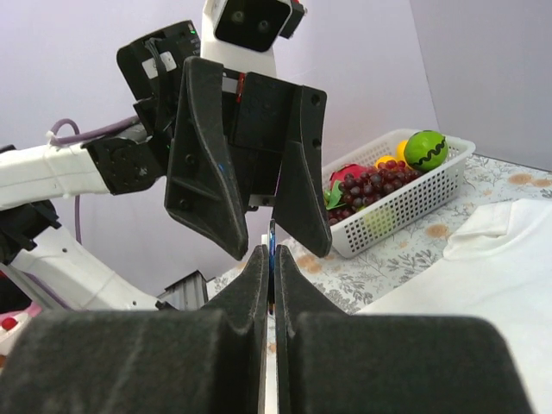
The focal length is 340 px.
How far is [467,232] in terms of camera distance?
0.54 m

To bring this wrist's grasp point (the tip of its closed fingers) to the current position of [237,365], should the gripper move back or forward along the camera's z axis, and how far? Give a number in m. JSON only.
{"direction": "back", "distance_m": 0.103}

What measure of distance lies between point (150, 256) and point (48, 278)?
371 millimetres

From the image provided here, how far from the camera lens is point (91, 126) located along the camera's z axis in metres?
0.68

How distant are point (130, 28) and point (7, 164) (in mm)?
411

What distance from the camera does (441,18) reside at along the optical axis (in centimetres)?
72.4

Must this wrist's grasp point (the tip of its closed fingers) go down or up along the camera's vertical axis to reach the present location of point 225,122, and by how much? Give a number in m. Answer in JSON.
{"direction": "up", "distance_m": 0.077}

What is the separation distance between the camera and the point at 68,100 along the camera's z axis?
65.7 centimetres

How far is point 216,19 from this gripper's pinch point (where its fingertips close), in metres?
0.16

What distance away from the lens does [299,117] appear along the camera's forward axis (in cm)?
22.9

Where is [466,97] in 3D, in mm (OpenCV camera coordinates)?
(435, -259, 769)

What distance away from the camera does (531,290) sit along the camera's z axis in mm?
448

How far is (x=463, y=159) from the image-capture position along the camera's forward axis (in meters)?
0.61

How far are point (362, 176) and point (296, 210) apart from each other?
48.9 centimetres

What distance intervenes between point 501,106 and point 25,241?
0.87 metres

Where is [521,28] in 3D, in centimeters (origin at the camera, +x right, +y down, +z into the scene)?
(42.4, -31.6, 58.1)

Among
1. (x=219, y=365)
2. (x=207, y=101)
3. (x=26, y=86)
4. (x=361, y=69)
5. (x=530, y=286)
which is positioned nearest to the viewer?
(x=219, y=365)

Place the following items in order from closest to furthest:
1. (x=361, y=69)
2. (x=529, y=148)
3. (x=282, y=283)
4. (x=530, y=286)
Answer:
1. (x=282, y=283)
2. (x=530, y=286)
3. (x=529, y=148)
4. (x=361, y=69)

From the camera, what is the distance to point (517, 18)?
0.58 meters

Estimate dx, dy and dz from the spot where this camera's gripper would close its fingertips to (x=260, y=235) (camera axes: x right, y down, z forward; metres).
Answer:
(-0.041, 0.043, 0.725)

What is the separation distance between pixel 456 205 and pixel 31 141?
0.85m

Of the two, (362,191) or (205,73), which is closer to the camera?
(205,73)

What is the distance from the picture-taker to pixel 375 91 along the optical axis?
0.83 m

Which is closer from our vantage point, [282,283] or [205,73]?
[282,283]

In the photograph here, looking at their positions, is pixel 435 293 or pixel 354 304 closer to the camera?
pixel 435 293

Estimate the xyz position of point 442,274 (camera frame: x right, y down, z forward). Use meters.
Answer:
(0.261, 0.101, 0.532)

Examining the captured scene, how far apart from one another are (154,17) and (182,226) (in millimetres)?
443
